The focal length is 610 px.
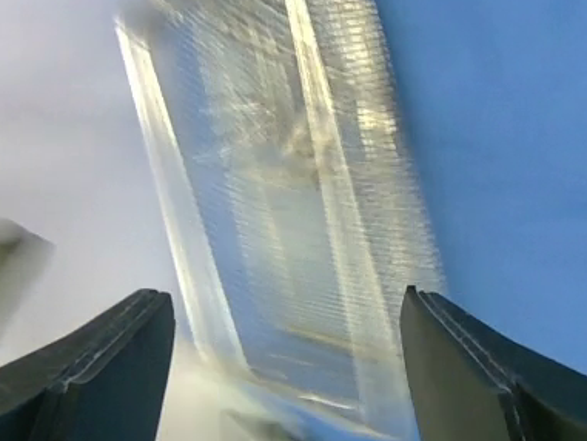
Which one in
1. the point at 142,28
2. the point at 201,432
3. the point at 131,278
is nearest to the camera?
the point at 142,28

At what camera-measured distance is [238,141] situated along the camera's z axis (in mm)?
589

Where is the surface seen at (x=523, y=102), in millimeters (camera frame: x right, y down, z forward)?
(123, -63, 324)

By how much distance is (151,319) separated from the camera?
0.129 metres

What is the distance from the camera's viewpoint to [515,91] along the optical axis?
325 mm

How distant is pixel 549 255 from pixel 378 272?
100 mm

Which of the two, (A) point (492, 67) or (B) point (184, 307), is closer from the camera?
(A) point (492, 67)

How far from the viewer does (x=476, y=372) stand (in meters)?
0.093

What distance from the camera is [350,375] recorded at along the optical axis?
50.9cm

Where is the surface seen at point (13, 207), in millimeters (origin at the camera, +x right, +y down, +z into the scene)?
(-291, -14, 624)

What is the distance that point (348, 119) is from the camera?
372 mm

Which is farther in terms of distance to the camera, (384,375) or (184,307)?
(184,307)

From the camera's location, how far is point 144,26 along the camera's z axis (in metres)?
0.642

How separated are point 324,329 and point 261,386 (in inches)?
3.23

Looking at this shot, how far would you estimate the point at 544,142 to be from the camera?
32.1 cm

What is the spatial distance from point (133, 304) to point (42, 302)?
1.991 ft

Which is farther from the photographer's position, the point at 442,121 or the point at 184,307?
the point at 184,307

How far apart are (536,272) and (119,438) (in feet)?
0.985

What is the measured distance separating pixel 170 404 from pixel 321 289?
0.387m

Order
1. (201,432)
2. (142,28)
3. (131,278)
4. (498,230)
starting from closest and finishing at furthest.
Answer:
(498,230), (142,28), (131,278), (201,432)

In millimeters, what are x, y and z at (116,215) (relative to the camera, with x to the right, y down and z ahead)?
(-203, -6, 695)

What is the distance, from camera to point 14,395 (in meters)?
0.079

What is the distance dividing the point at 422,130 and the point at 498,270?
3.93 inches
